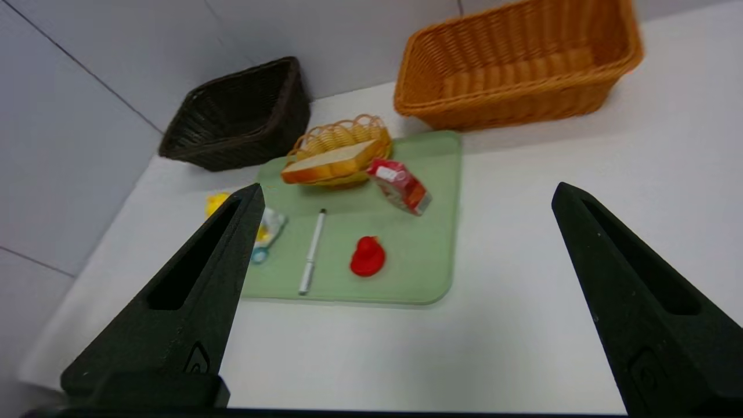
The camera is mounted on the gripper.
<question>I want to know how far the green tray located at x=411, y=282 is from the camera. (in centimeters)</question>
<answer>45 centimeters.</answer>
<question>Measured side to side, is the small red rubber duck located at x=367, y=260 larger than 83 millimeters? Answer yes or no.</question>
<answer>No.</answer>
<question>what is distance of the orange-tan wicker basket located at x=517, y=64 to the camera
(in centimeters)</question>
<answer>57 centimeters.</answer>
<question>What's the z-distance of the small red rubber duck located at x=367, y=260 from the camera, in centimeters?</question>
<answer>46 centimeters.</answer>
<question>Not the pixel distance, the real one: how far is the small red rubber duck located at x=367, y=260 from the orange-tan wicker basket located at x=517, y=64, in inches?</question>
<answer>15 inches.</answer>
